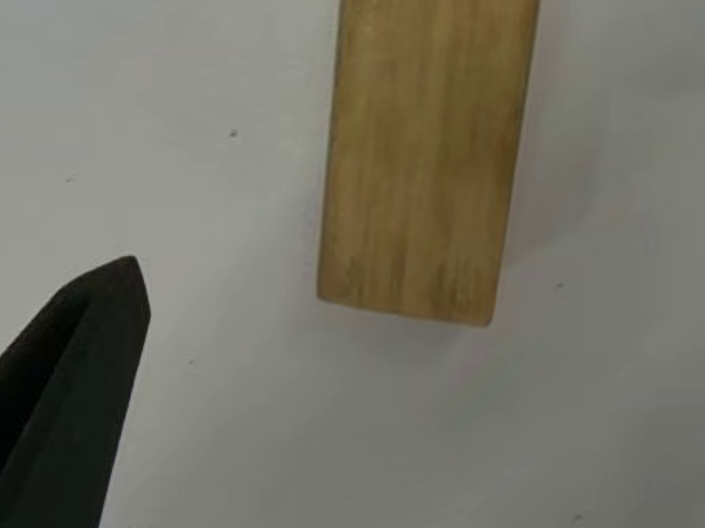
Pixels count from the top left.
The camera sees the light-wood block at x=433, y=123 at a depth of fifteen centimetres.
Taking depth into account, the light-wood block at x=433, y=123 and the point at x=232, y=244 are six centimetres apart.
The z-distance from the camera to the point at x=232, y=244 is twenty centimetres.
